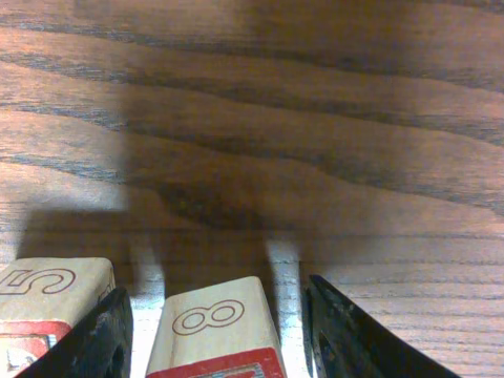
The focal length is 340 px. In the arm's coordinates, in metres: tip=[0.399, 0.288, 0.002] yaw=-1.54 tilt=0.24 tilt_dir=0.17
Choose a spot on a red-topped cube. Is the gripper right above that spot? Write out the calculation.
Red-topped cube: at (212, 331)
Where the gripper would land: (207, 312)
Gap right in the picture: about 0.001 m
Gap up in the picture: about 0.004 m
Picture right, in the arm's axes = (cos(yaw), sin(yaw)) = (cos(-1.54), sin(-1.54)) = (0.031, -1.000)
Picture up, in the arm's axes = (-sin(yaw), cos(yaw)) = (1.000, 0.031)
Move = gap right * picture right + gap up * picture up = 0.001 * (0.031, -1.000) + 0.004 * (1.000, 0.031) = (0.004, -0.001) m
Target = tip + move = (0.399, 0.288) + (0.004, -0.001) = (0.403, 0.287) m
Length of the move = sqrt(0.004^2 + (-0.001)^2) = 0.004 m
Lined up (within 0.02 m)? 0.004 < 0.02, so yes
